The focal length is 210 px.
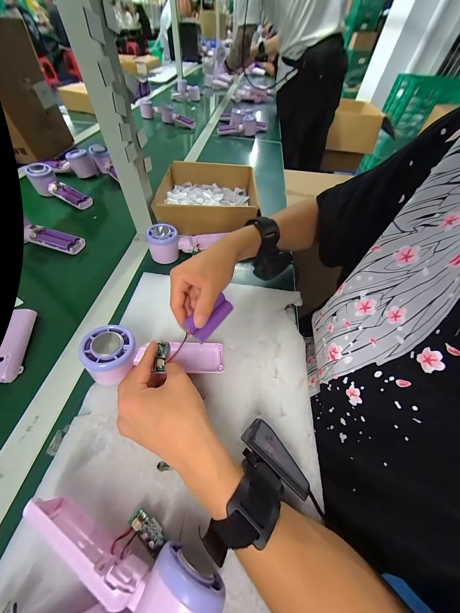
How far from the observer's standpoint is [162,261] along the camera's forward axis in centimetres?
40.6

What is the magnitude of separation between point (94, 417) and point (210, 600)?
7.51 inches

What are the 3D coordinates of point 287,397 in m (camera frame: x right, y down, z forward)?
(0.073, 0.115, 0.266)

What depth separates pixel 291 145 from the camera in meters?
1.231

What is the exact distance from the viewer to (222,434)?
244 millimetres

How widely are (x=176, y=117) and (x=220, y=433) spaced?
1.179 metres

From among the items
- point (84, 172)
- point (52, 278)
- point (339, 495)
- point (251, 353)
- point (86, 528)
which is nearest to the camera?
point (86, 528)

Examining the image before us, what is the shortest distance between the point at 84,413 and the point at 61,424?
31 mm

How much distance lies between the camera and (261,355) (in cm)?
30.0

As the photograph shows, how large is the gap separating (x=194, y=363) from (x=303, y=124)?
141.4 cm

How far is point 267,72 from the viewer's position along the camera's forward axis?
1644 mm

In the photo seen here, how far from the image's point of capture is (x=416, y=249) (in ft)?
0.576

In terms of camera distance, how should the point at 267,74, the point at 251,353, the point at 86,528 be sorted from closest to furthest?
the point at 86,528 → the point at 251,353 → the point at 267,74

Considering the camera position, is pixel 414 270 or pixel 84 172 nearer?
pixel 414 270

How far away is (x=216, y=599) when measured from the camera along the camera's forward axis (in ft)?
0.464

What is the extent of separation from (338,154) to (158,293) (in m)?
1.647

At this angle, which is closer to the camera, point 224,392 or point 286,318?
point 224,392

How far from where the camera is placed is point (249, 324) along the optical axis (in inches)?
12.98

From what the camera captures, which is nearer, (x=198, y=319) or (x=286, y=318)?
(x=198, y=319)

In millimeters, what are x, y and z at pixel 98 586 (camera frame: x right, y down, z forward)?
(-90, 192, 143)

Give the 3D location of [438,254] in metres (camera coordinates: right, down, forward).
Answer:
(0.160, -0.040, 0.160)

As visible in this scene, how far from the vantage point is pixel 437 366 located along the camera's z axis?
14.6cm

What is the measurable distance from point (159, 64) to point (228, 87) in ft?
2.366
